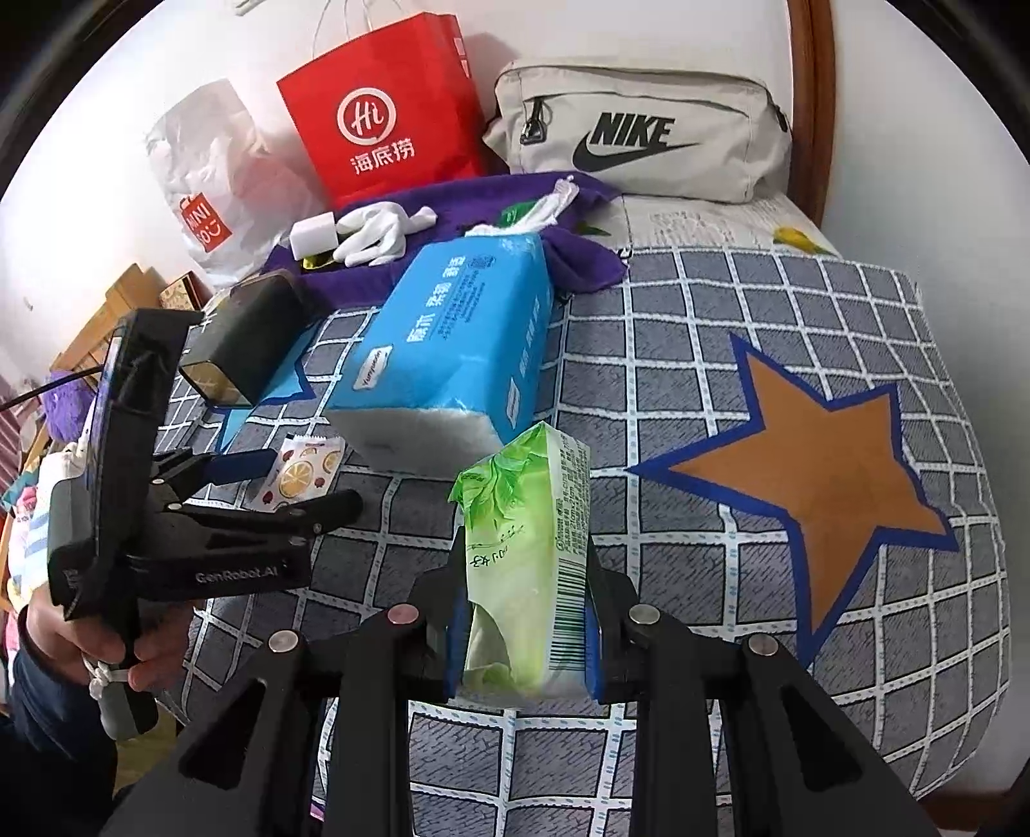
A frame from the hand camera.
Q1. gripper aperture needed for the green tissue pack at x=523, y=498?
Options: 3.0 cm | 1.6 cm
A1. 3.0 cm

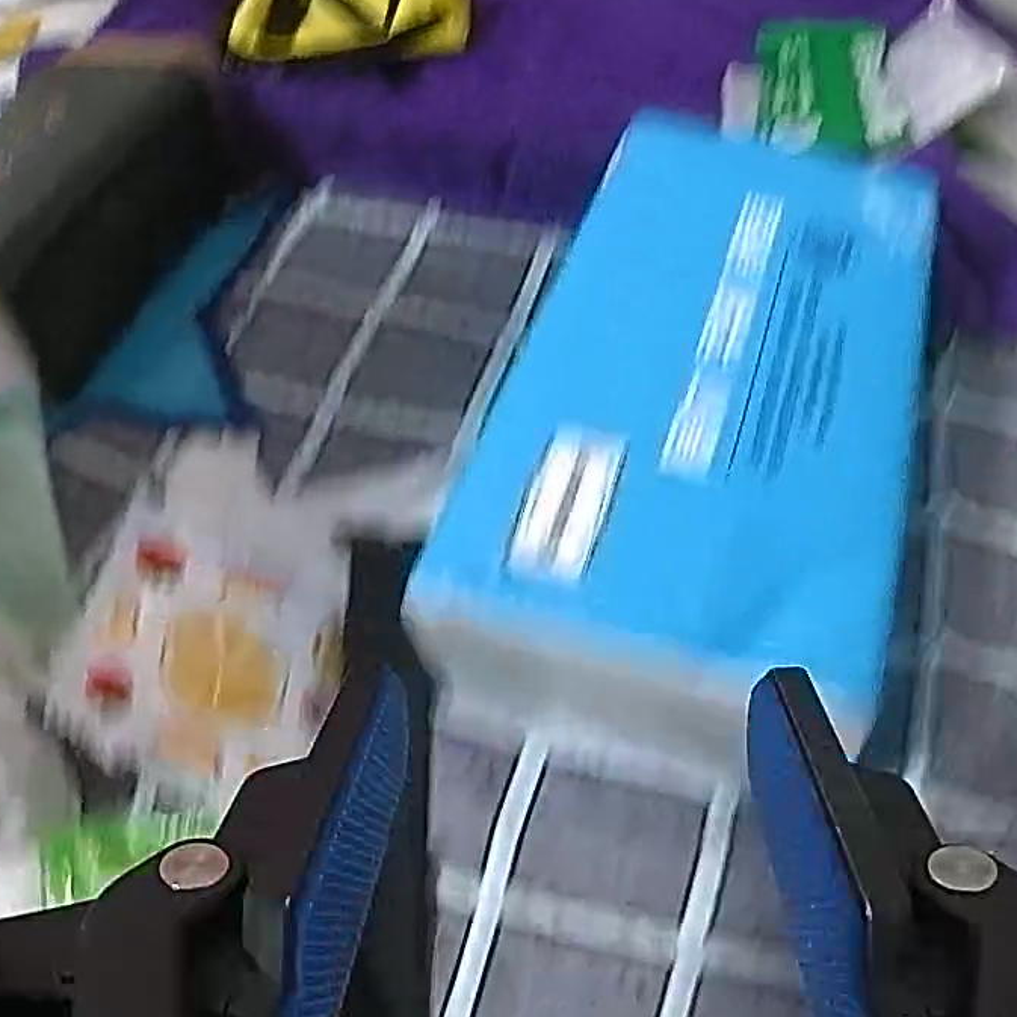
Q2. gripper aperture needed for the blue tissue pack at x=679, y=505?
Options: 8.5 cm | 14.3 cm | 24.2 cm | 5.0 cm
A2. 8.5 cm

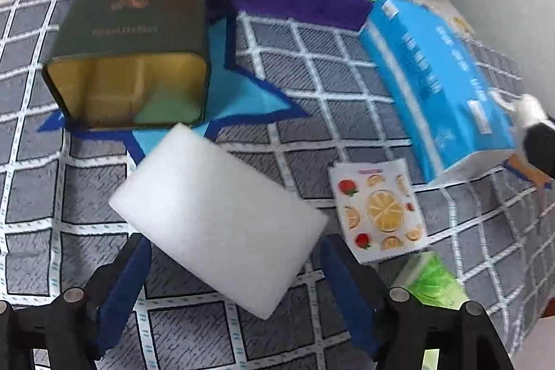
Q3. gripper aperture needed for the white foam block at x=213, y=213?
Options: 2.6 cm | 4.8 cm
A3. 4.8 cm

